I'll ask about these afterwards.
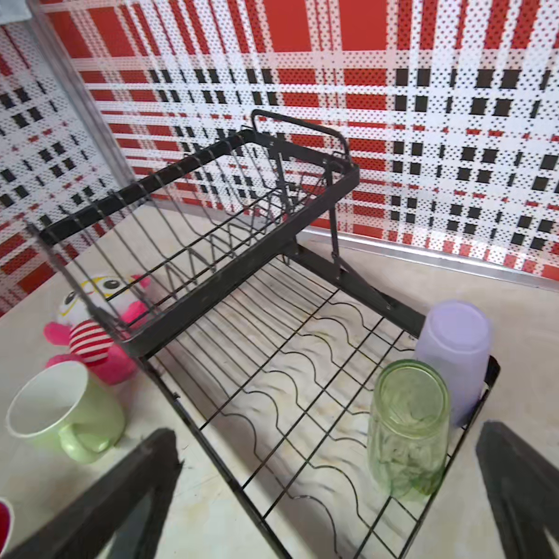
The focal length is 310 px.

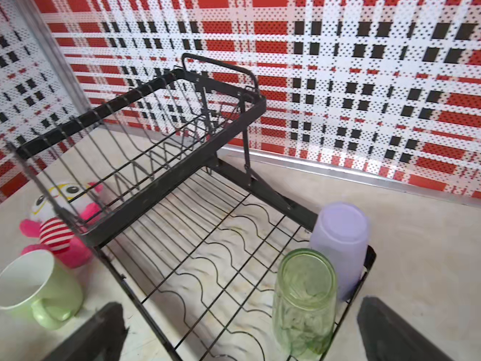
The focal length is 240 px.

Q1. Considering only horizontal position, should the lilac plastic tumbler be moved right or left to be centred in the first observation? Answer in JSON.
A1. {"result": "left"}

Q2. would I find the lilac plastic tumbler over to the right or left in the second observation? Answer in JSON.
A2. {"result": "right"}

